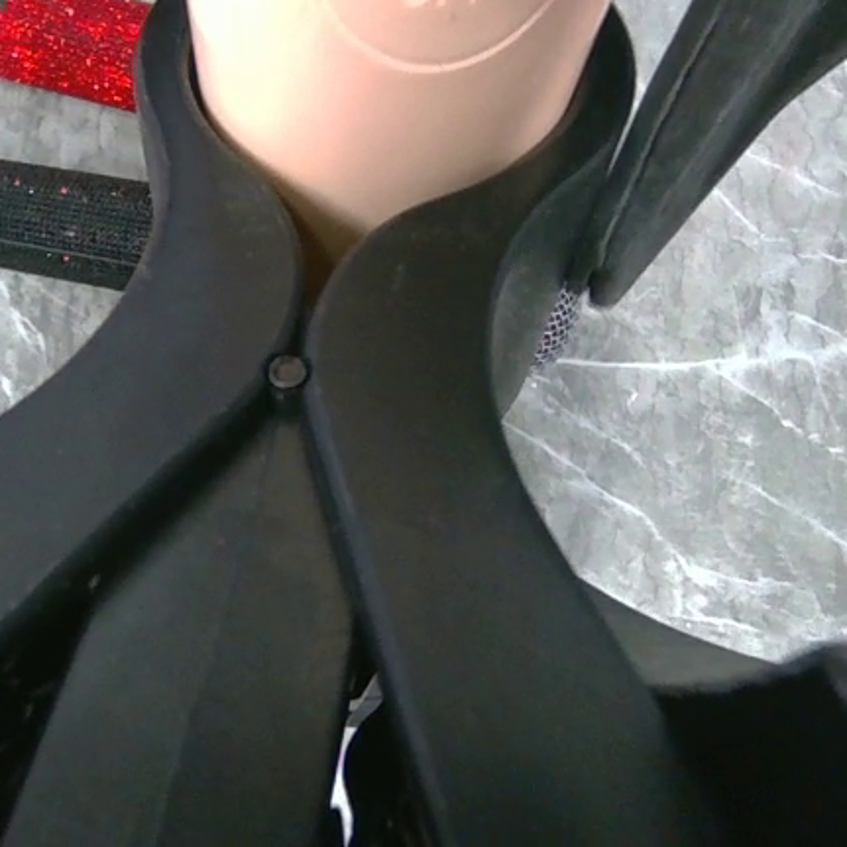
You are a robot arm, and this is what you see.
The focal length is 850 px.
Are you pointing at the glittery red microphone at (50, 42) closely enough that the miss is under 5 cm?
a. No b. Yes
a
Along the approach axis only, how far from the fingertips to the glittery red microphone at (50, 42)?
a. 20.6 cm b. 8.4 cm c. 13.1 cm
a
